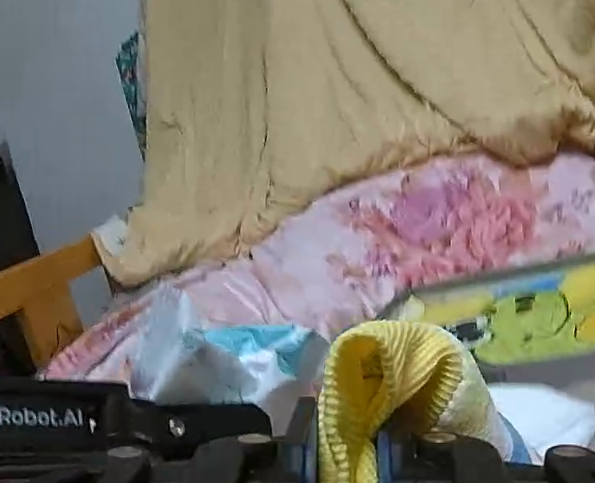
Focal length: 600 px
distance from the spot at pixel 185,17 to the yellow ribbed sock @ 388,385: 1480mm
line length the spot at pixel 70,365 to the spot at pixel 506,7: 1059mm
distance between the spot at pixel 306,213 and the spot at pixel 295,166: 109mm
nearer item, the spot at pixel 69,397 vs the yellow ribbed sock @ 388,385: the yellow ribbed sock @ 388,385
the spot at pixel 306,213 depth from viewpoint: 1034mm
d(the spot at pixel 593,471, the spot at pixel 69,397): 116mm
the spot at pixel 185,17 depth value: 1428mm
